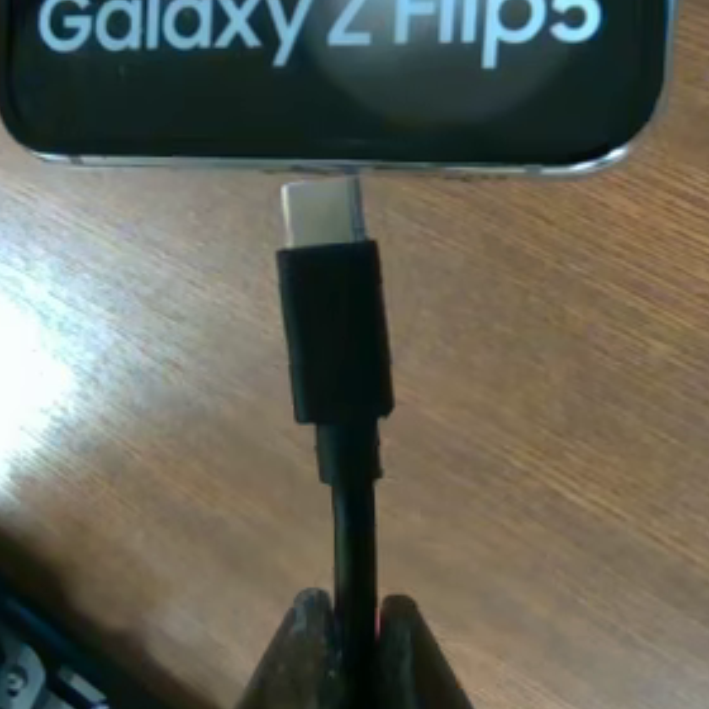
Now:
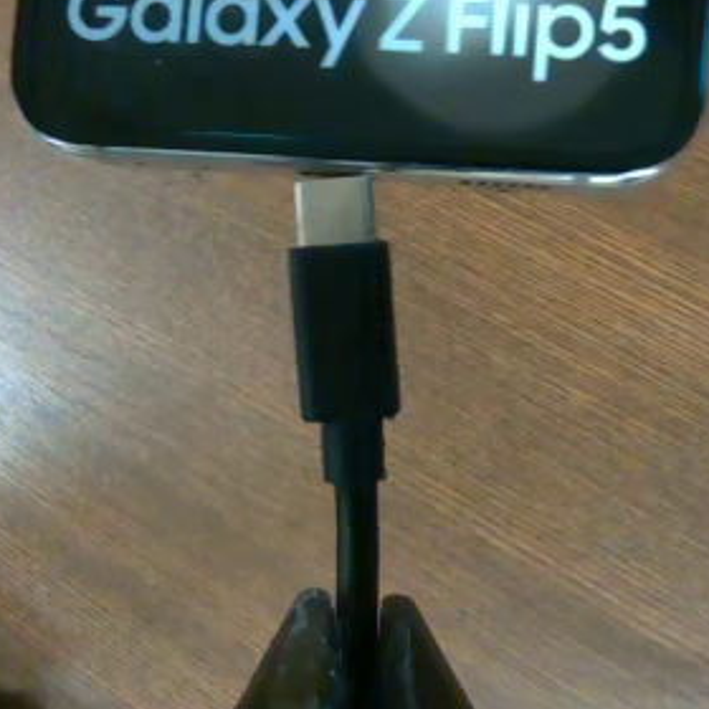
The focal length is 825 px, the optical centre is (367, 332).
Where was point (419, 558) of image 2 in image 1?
[493, 511]
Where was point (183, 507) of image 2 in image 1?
[265, 460]
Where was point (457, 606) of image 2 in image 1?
[532, 559]
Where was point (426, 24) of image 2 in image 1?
[374, 14]
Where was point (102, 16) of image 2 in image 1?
[70, 27]
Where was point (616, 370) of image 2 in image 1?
[698, 320]
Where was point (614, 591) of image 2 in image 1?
[695, 548]
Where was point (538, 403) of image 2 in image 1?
[614, 356]
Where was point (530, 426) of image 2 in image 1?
[607, 379]
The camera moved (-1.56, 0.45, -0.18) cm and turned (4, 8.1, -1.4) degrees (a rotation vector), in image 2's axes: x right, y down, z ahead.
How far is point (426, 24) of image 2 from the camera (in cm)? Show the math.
Match in image 1: (374, 14)
Lens distortion: small
With the camera's turn undone = (374, 14) rotated by (-4, -8.1, 1.4) degrees = (265, 75)
Shift in x = 265 - 426 = -161 px
Pixels from centre = 265 - 367 = -102 px
Depth = (focal length × move right - pixels from centre × move ahead) / shift = (825 × (-1.56) - (-102) × (-0.18)) / (-161) = (-1287 - 18.36) / (-161) = -1305.36 / (-161) = 8.1 cm
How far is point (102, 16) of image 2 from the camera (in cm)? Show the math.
Match in image 1: (70, 27)
Lens distortion: small
With the camera's turn undone = (70, 27) rotated by (-4, -8.1, 1.4) degrees = (-53, 65)
Shift in x = -53 - 102 = -155 px
Pixels from centre = -53 - 367 = -420 px
Depth = (focal length × move right - pixels from centre × move ahead) / shift = (825 × (-1.56) - (-420) × (-0.18)) / (-155) = (-1287 - 75.6) / (-155) = -1362.6 / (-155) = 8.8 cm
